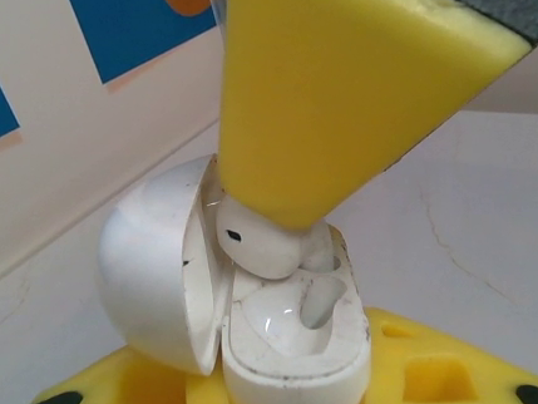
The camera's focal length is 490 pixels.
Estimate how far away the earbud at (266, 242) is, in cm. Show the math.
Real size ≈ 1.5 cm
Edges: (216, 228), (309, 254)
Size in pixels = √((309 − 216)² + (254 − 228)²) = 97 px
Distance from the camera = focal length × real size / size in pixels = 490 × 1.5 / 97 = 7.6 cm
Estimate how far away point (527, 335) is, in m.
0.340
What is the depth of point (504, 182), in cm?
50.0
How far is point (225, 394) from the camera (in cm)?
6.2
